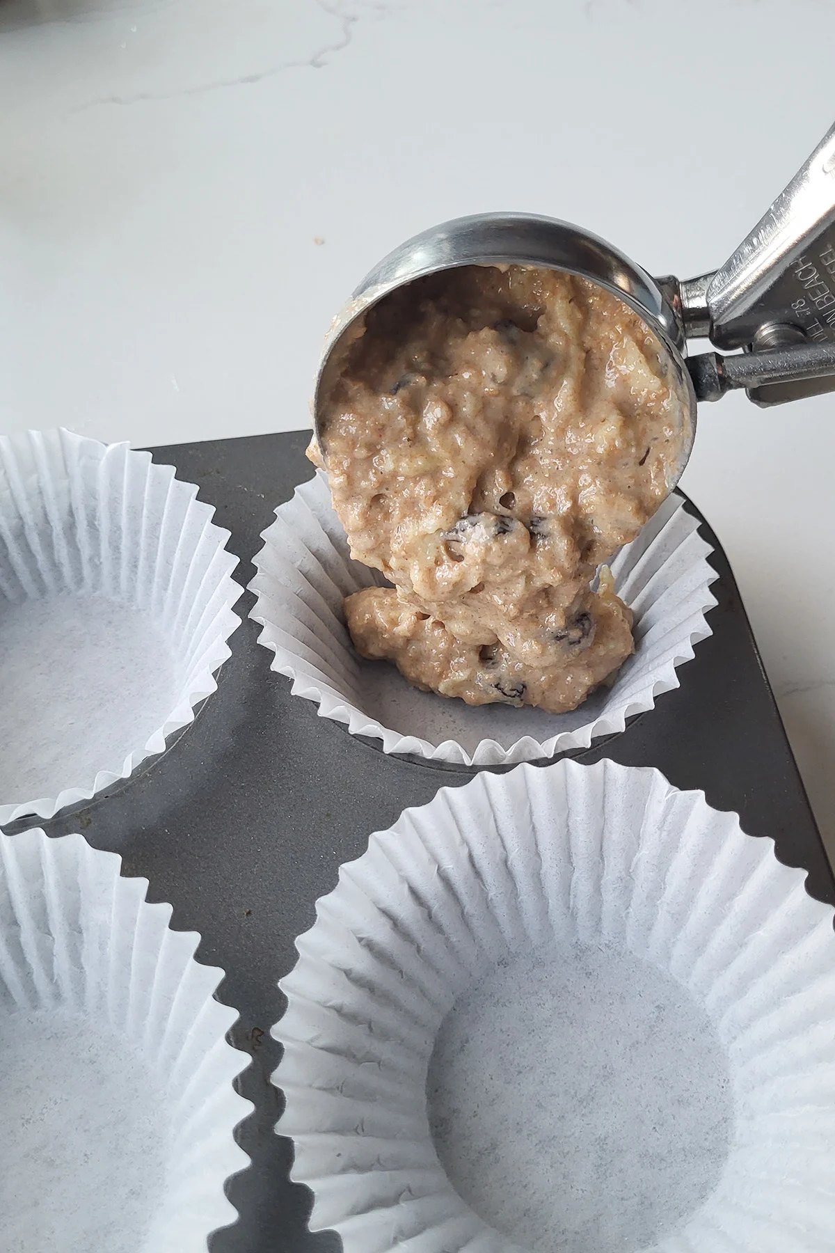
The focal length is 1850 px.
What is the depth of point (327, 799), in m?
0.298
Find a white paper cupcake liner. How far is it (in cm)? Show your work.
Location: (441, 722)
Endpoints: (261, 635), (692, 647)
Apparent size = √((692 - 261)² + (647 - 635)²) = 431 px
Physical size ≈ 7.4 cm
Distance = focal length · physical size / apparent size = 1850 · 7.4 / 431 = 31.8 cm
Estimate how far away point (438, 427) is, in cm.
27.6
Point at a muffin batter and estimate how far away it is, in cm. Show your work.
Location: (497, 476)
Endpoints: (486, 702), (504, 266)
Apparent size = √((504 - 486)² + (702 - 266)²) = 436 px
Physical size ≈ 6.6 cm
Distance = focal length · physical size / apparent size = 1850 · 6.6 / 436 = 28.0 cm
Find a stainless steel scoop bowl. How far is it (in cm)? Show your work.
Location: (517, 250)
Endpoints: (374, 269), (671, 307)
Apparent size = √((671 - 374)² + (307 - 269)²) = 299 px
Physical size ≈ 4.1 cm
Distance = focal length · physical size / apparent size = 1850 · 4.1 / 299 = 25.4 cm
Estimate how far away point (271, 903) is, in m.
0.287
